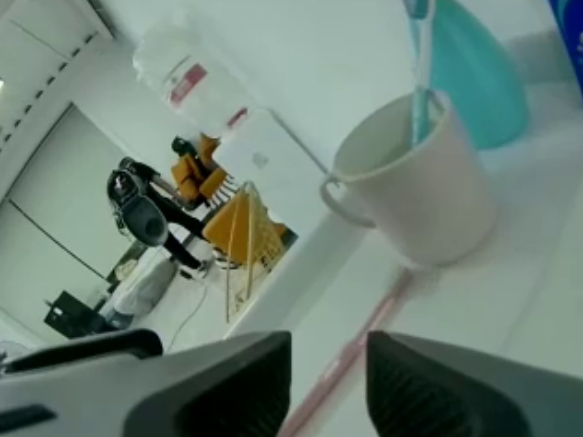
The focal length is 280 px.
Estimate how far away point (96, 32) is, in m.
2.636
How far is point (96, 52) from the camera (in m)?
2.697
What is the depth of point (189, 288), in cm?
258.6
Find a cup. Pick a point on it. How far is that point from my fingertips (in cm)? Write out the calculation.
Where the fingertips would meet: pixel (312, 324), depth: about 10.7 cm
Cup: pixel (425, 196), depth: about 14.7 cm
Forward = object depth - fingertip depth = 14.7 - 10.7 = 4.0 cm
Right of the fingertips: about 5.9 cm
Down from the fingertips: about -5.1 cm
Straight-line distance = sqrt(forward^2 + right^2 + down^2) = sqrt(4.0^2 + 5.9^2 + (-5.1)^2) = 8.8 cm
